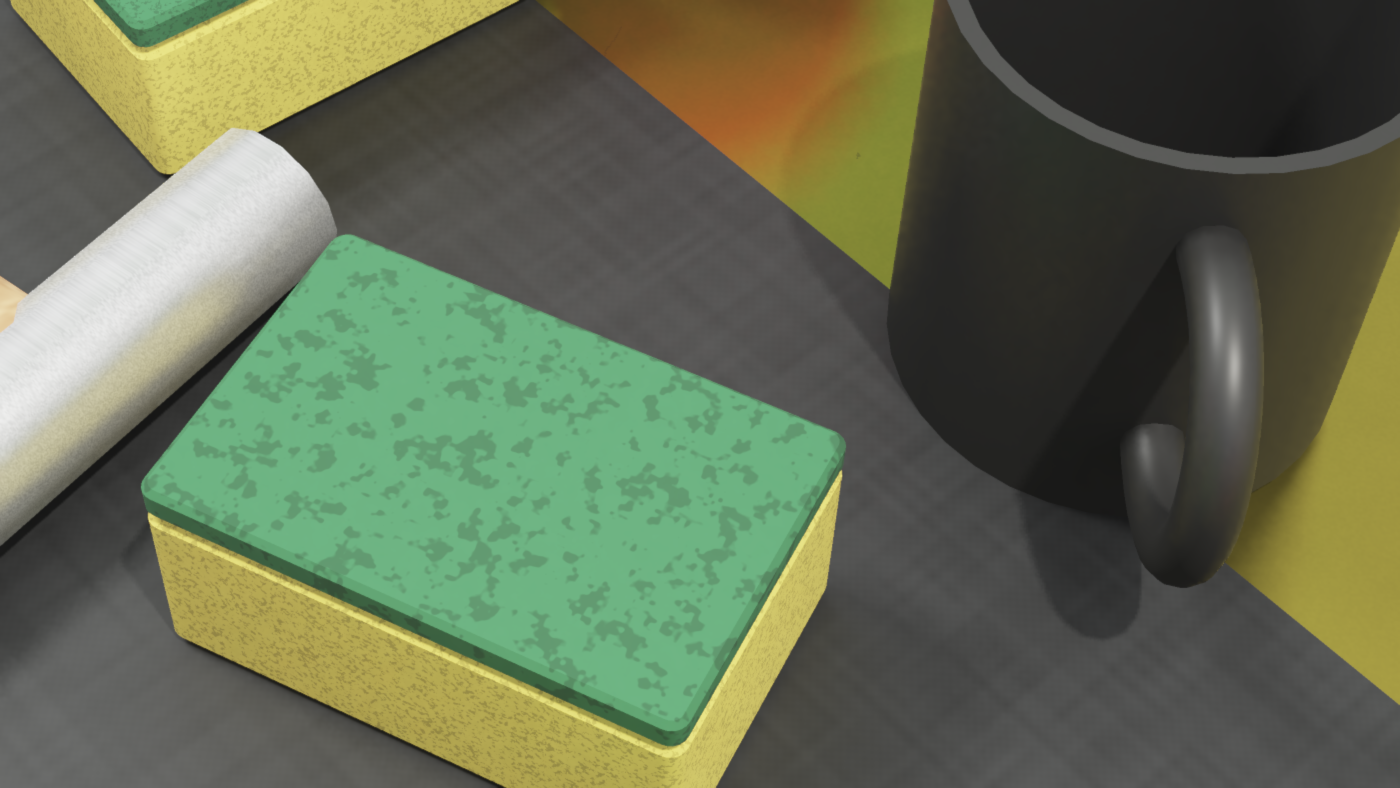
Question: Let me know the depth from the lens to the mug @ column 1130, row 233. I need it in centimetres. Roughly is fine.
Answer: 35cm.

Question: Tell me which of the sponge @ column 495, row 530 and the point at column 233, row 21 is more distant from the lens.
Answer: The point at column 233, row 21.

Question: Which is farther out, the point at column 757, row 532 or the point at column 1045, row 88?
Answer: The point at column 1045, row 88.

